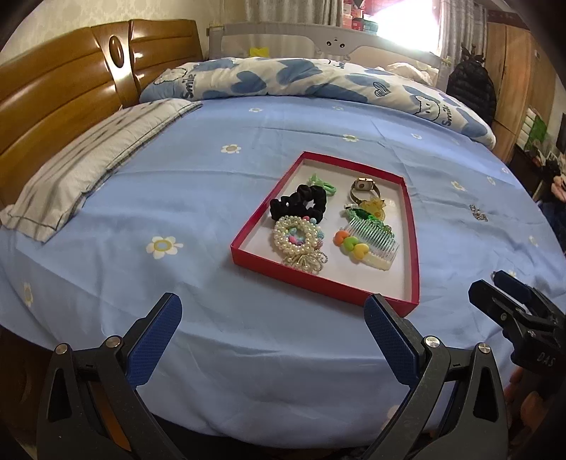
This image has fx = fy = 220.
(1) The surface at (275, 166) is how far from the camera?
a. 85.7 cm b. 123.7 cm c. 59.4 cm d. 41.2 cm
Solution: d
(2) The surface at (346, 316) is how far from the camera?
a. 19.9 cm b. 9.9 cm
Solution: a
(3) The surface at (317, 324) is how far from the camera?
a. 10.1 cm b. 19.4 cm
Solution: b
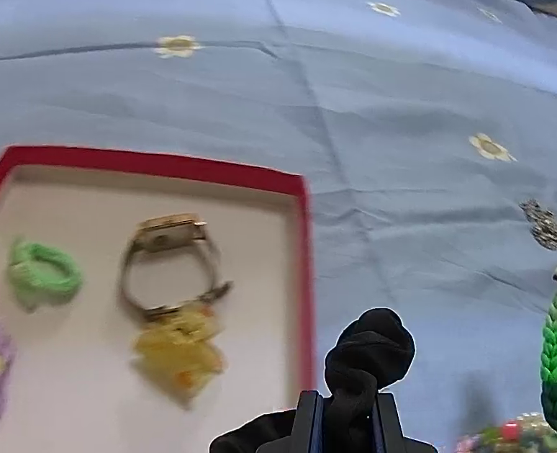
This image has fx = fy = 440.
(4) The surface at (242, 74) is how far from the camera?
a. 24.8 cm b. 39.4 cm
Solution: b
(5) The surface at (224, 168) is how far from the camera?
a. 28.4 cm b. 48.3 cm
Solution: a
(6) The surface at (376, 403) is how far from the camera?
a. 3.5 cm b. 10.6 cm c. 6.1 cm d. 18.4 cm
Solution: b
